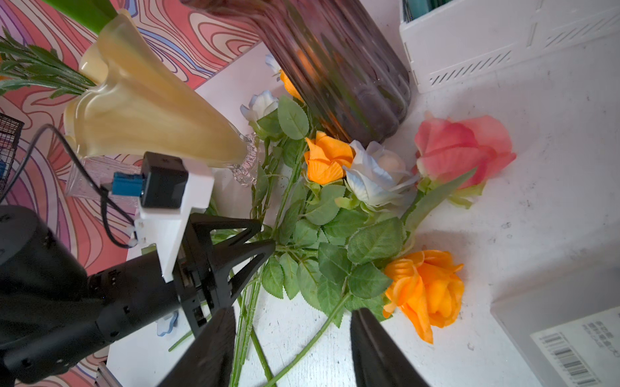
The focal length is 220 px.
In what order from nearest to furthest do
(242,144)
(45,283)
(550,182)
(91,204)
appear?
(45,283)
(550,182)
(242,144)
(91,204)

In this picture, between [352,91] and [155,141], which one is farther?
[155,141]

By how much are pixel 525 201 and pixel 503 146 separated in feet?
0.168

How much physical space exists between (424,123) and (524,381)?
0.195 m

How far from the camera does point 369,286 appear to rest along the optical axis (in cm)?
19.8

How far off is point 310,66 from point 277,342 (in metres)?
0.308

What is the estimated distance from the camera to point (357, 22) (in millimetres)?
179

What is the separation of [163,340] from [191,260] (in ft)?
1.283

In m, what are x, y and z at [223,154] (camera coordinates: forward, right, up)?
(0.320, -0.128, 0.053)

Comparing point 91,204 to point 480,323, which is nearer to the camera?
point 480,323

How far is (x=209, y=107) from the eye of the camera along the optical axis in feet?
0.952

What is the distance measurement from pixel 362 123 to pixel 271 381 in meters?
0.312

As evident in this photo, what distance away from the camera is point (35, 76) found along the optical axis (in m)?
0.220

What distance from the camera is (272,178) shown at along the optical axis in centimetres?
34.5

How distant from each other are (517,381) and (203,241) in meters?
0.281

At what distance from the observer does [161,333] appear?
1.353ft

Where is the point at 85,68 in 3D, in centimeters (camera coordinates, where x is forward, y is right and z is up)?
(24.6, -26.4, 13.7)

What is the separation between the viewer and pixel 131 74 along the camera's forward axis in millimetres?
193

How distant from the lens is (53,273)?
0.132 meters

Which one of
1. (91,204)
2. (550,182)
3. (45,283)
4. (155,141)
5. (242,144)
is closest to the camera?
(45,283)

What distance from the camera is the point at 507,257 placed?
0.192 m

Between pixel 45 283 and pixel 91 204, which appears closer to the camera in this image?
pixel 45 283

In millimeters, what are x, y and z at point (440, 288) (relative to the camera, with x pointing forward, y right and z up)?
(172, 97, -66)
